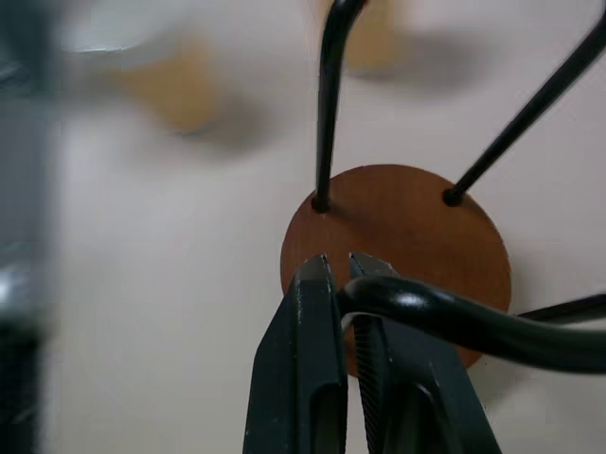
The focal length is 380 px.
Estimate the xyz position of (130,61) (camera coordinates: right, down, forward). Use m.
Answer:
(-0.104, -0.104, 0.231)

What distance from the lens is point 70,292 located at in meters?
0.256

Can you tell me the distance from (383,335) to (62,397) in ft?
0.774

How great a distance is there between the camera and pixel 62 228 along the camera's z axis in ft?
0.927

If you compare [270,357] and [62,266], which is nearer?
[270,357]

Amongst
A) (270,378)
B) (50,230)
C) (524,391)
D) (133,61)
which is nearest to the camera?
(270,378)

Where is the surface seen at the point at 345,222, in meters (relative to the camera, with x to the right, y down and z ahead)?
(0.018, -0.002, 0.144)

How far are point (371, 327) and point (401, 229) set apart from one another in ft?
0.251

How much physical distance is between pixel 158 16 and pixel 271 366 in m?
0.241

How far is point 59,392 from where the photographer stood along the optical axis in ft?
0.739

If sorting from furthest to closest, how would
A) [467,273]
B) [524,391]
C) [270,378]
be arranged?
[524,391], [467,273], [270,378]

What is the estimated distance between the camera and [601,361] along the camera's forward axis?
0.197ft

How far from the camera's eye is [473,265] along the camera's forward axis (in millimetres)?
132

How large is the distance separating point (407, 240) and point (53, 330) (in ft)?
0.778

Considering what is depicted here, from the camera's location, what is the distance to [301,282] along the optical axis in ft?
0.252

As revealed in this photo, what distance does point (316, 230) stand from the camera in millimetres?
144

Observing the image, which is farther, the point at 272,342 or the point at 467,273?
the point at 467,273

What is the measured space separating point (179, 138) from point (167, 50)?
7.2 centimetres

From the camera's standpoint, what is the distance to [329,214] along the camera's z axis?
0.478 feet

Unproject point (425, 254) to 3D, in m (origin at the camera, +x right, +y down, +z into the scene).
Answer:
(0.046, 0.010, 0.135)

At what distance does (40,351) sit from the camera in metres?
0.240

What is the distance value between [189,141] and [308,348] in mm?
259

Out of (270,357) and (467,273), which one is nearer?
(270,357)
